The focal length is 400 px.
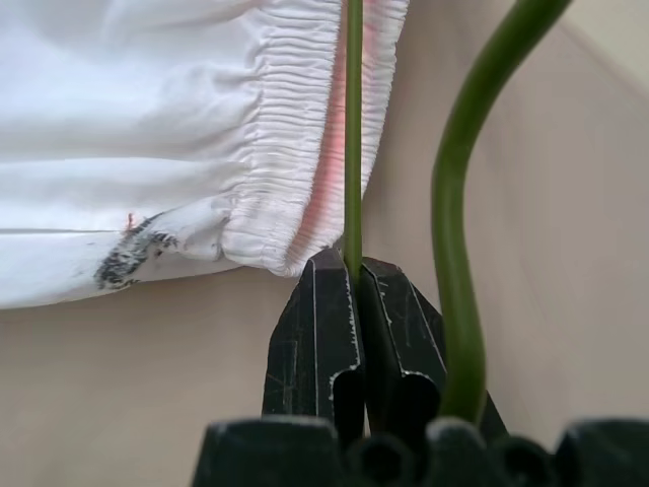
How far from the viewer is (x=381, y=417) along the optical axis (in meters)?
0.062

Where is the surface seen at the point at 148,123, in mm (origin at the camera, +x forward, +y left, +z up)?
(141, 61, 42)

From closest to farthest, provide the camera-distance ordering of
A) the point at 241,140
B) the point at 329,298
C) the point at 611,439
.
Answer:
1. the point at 611,439
2. the point at 329,298
3. the point at 241,140

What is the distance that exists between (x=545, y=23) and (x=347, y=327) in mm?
52

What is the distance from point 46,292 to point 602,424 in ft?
0.502

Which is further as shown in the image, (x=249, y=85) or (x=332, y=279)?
(x=249, y=85)

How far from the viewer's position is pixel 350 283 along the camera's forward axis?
73 millimetres

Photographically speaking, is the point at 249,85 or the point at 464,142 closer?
the point at 464,142

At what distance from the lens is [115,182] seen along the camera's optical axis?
0.142 m

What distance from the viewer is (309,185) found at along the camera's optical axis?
0.441 ft

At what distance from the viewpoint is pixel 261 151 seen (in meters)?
0.137

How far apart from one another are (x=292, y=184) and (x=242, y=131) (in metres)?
0.025

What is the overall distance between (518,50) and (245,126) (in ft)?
0.319

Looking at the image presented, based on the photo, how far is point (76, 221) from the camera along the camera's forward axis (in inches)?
5.59

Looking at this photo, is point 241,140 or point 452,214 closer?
point 452,214

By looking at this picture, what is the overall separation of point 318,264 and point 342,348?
0.021 m

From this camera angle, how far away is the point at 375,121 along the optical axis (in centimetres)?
13.0

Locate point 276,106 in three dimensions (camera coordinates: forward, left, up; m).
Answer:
(0.139, 0.016, 0.047)

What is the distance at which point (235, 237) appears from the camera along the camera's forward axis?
0.440 ft

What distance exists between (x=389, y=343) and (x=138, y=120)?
0.125 m

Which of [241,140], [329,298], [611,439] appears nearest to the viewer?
[611,439]

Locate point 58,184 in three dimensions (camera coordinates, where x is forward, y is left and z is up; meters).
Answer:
(0.147, 0.097, 0.021)

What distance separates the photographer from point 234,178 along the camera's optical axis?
0.138m
